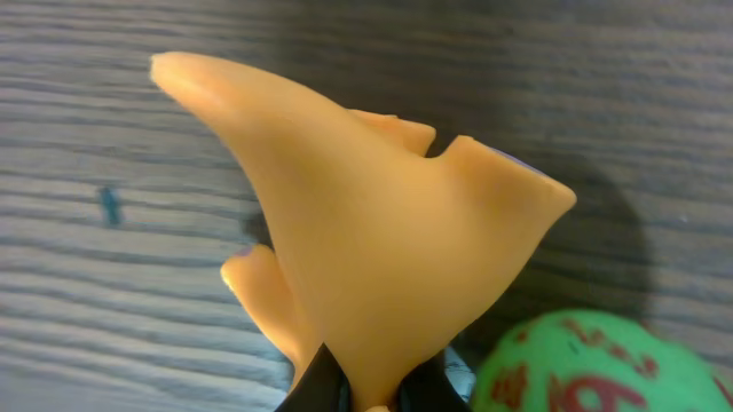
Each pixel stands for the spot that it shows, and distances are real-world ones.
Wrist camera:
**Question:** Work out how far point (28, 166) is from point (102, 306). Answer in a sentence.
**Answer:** The real-world distance between point (28, 166) and point (102, 306) is approximately 2.3 inches.

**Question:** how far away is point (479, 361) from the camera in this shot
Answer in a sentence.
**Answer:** The camera is separated from point (479, 361) by 5.1 inches.

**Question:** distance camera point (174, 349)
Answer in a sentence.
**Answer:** Point (174, 349) appears at a camera distance of 5.5 inches.

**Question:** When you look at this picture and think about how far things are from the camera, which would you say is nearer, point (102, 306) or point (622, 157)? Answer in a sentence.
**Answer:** Between point (102, 306) and point (622, 157), the lens is nearest to point (622, 157).

